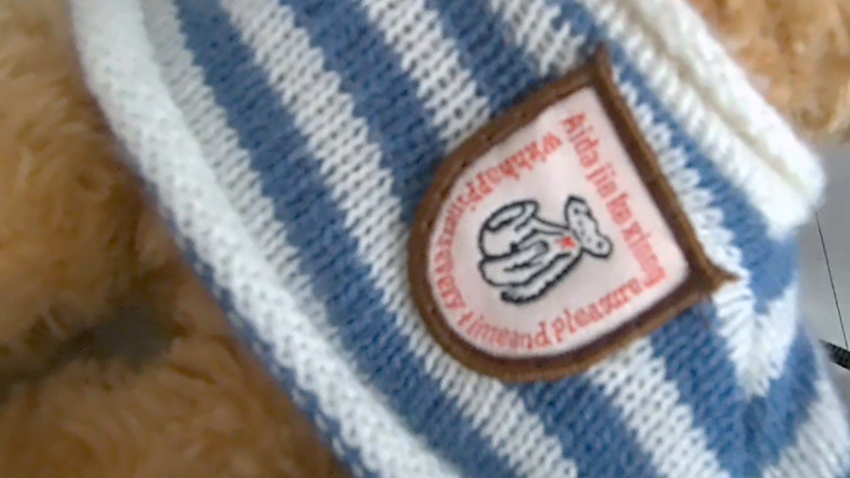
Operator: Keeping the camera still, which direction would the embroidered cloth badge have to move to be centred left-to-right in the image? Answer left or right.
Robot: left
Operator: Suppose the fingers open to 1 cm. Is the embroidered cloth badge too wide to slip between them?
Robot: yes
